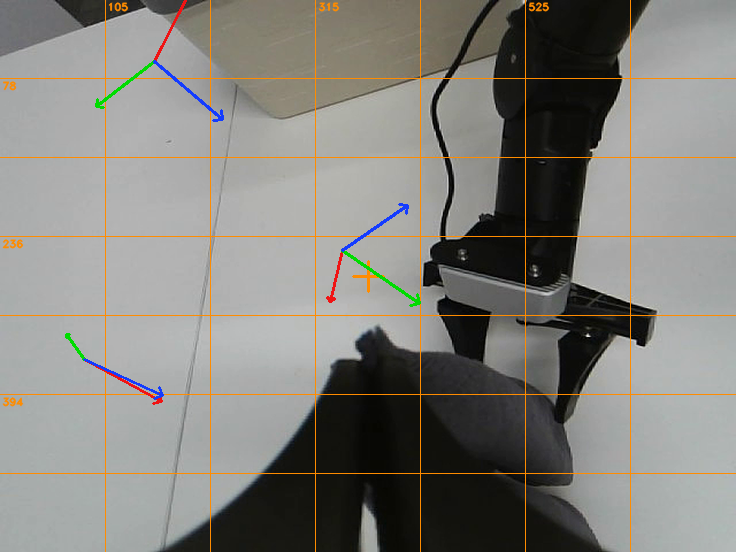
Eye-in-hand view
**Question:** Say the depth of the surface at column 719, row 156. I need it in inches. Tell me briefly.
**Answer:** Its depth is about 18.7 inches.

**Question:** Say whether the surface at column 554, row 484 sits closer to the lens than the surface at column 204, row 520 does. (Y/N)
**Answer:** Y.

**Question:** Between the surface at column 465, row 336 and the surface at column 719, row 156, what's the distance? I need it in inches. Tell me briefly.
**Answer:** Best guess: 10.5 inches.

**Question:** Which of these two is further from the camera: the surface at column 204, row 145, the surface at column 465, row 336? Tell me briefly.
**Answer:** The more distant is the surface at column 204, row 145.

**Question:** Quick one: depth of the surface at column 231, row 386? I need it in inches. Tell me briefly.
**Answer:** I'd estimate 22.6 inches.

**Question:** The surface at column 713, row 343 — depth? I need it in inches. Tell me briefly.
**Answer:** 16.8 inches from the camera.

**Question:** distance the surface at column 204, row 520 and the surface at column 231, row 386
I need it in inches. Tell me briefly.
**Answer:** Looks like 4.8 inches.

